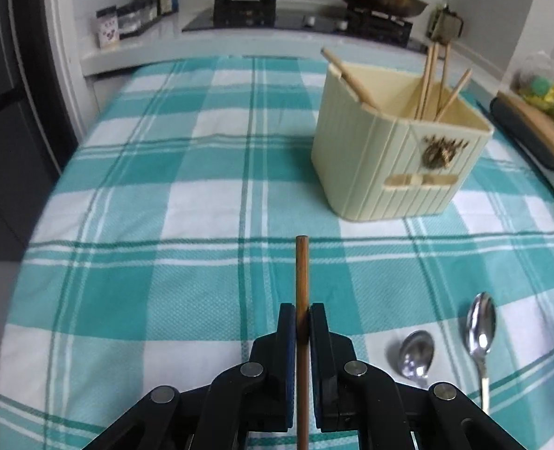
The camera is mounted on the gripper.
Query: What's the depth to the cream holder near (x=400, y=154), in millimeters? A rough figure will do. Reply in plain English.
Result: In camera coordinates, the cream holder near (x=400, y=154) has a depth of 224 millimeters.
Query: Can you see whether the point at (x=212, y=166) or the point at (x=246, y=217) is farther from the camera? Reply in plain English.
Result: Of the point at (x=212, y=166) and the point at (x=246, y=217), the camera is farther from the point at (x=212, y=166).
Query: Say which is more distant from the camera: the checked cloth near (x=190, y=190) or the point at (x=94, y=389). Reply in plain English.
Result: As for the checked cloth near (x=190, y=190) and the point at (x=94, y=389), the farther away is the checked cloth near (x=190, y=190).
Query: How far is the point at (x=340, y=58) from where the picture was taken, in millimeters? A rough figure will do. Reply in plain English.
Result: Measured from the camera, the point at (x=340, y=58) is 591 millimeters away.
Query: is the point at (x=408, y=197) more distant from the lens than the point at (x=112, y=110)
Return a boolean.
Result: False
Query: Quick one: depth of the point at (x=537, y=247), in millimeters? A rough figure will do. Reply in plain English.
Result: The depth of the point at (x=537, y=247) is 291 millimeters.
Query: distance between the cream holder near (x=400, y=154) and the checked cloth near (x=190, y=190), in millimeters? A rough figure will do. Reply in plain English.
Result: The checked cloth near (x=190, y=190) lies at a distance from the cream holder near (x=400, y=154) of about 216 millimeters.
Query: how far between the point at (x=340, y=58) and the point at (x=94, y=389)
Answer in millimeters. A rough figure will do. Reply in plain English.
Result: The segment joining the point at (x=340, y=58) and the point at (x=94, y=389) has a length of 734 millimeters.
